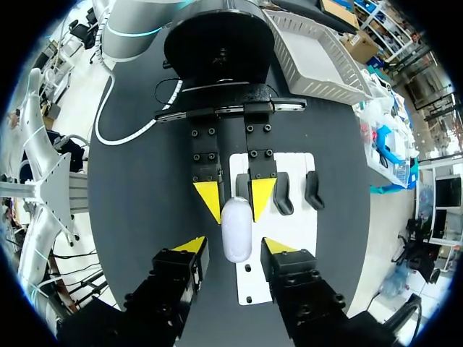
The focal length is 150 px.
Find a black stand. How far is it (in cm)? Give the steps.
Position in the image: (282, 194)
Edges: (278, 172), (285, 215)
Apparent span = √((285 − 278)² + (215 − 172)²) = 44 px
True span ≈ 6.7 cm
Distance = focal length × true span / apparent span = 150 × 6.7 / 44 = 22.8 cm
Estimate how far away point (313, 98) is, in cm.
28.6
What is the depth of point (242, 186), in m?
0.224
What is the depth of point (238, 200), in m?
0.111
